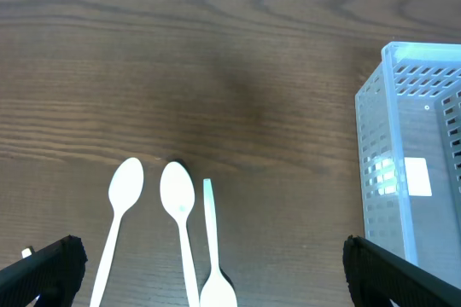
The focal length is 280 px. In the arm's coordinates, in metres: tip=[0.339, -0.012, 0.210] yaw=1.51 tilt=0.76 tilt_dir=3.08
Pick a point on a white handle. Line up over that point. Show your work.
White handle: pixel (190, 284)
Where the gripper would land: (208, 245)
Error right in the image ≈ -0.020 m
Error up in the image ≈ -0.040 m
Image right, in the arm's axes = (cos(yaw), sin(yaw)) = (cos(1.51), sin(1.51)) = (0.061, 0.998)
Image up, in the arm's axes = (-sin(yaw), cos(yaw)) = (-0.998, 0.061)
Move = error right × image right + error up × image up = -0.020 × (0.061, 0.998) + (-0.040) × (-0.998, 0.061) = (0.039, -0.022) m
New position = tip + move = (0.339, -0.012) + (0.039, -0.022) = (0.378, -0.034) m
Distance to move = √(0.039² + (-0.022)²) = 0.045 m
Lined up already (within 0.02 m)? 0.045 ≥ 0.02, so no
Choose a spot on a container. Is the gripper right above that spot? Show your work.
Container: pixel (418, 97)
Where the gripper would land: (208, 245)
Error right in the image ≈ 0.262 m
Error up in the image ≈ 0.177 m
Image right, in the arm's axes = (cos(yaw), sin(yaw)) = (cos(1.51), sin(1.51)) = (0.061, 0.998)
Image up, in the arm's axes = (-sin(yaw), cos(yaw)) = (-0.998, 0.061)
Move = error right × image right + error up × image up = 0.262 × (0.061, 0.998) + 0.177 × (-0.998, 0.061) = (-0.161, 0.272) m
New position = tip + move = (0.339, -0.012) + (-0.161, 0.272) = (0.178, 0.260) m
Distance to move = √((-0.161)² + 0.272²) = 0.316 m
Lined up (within 0.02 m)? 0.316 ≥ 0.02, so no
